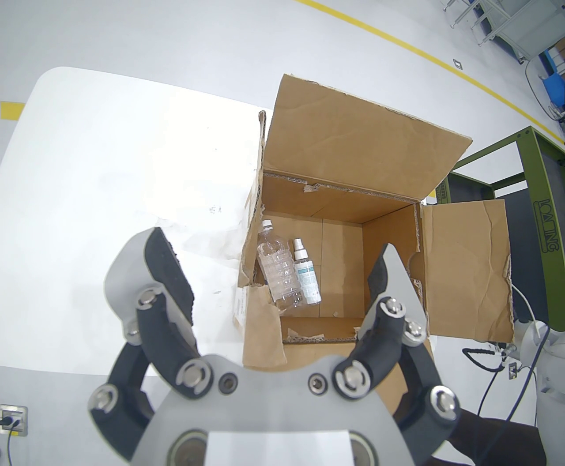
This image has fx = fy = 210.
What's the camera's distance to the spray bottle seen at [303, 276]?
428 millimetres
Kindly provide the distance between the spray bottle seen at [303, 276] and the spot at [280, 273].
54 millimetres
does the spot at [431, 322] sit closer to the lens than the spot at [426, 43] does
yep
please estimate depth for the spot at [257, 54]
1307 millimetres
